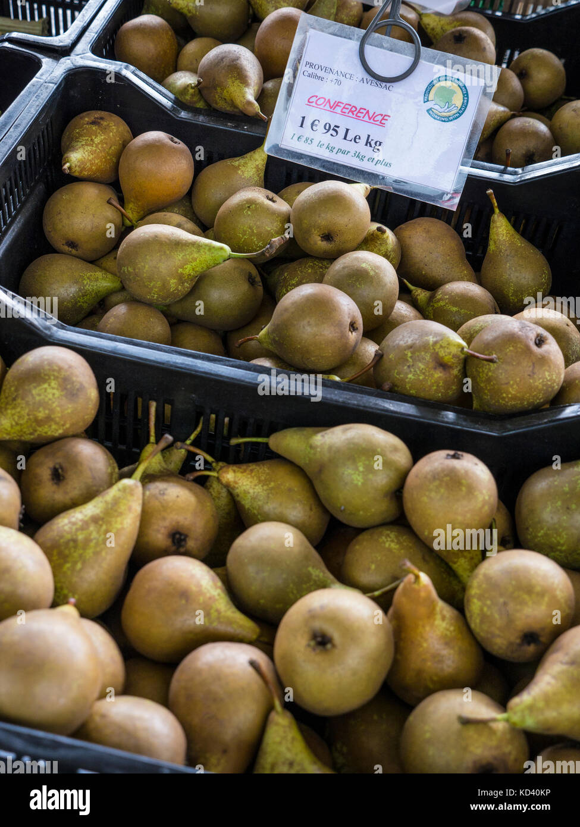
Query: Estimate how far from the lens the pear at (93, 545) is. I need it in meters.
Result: 0.617 m
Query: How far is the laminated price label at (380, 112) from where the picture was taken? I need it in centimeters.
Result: 82.2 cm
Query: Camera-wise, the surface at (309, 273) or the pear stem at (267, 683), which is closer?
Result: the pear stem at (267, 683)
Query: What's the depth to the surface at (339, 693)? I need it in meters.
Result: 0.571 m
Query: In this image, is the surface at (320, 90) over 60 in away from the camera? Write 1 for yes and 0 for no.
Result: 0
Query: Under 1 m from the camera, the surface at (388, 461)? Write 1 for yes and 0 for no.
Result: 1
